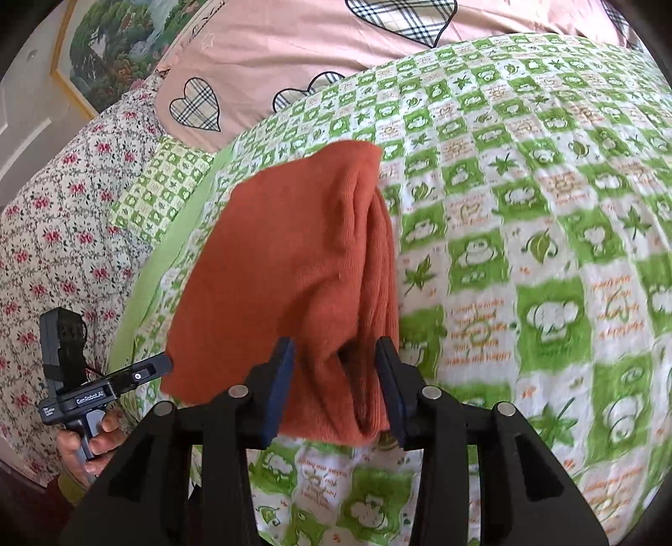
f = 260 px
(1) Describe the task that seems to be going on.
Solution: Someone seems to be folding or handling an orange-red cloth on a bed using hand-held grippers.
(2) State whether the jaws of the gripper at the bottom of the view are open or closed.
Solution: The gripper's jaws are open.
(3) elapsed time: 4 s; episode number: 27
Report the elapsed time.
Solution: 4 s
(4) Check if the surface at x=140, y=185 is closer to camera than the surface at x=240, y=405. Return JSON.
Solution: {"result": false}
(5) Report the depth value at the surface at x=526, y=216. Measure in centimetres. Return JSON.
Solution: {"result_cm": 12.7}
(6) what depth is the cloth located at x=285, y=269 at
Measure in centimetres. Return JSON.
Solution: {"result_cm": 17.1}
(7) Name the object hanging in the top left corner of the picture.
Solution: It is a framed picture showing greenery.
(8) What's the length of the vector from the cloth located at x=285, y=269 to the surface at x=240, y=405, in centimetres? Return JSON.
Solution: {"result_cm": 11.1}
